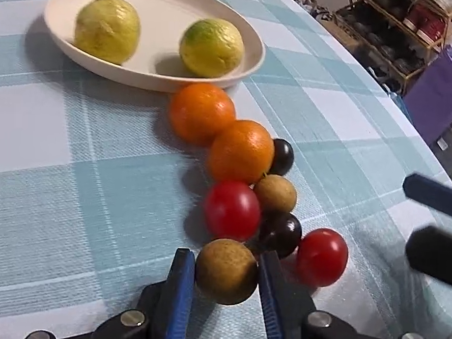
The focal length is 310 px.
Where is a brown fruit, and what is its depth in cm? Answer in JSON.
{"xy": [226, 272], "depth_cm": 11.9}
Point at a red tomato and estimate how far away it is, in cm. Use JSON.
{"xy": [321, 256], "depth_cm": 16.0}
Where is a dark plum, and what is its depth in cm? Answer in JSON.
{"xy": [279, 235], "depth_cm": 18.4}
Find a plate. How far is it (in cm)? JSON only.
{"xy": [67, 26], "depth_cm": 26.1}
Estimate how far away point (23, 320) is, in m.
0.119
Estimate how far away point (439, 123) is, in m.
1.575
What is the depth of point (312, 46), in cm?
48.7
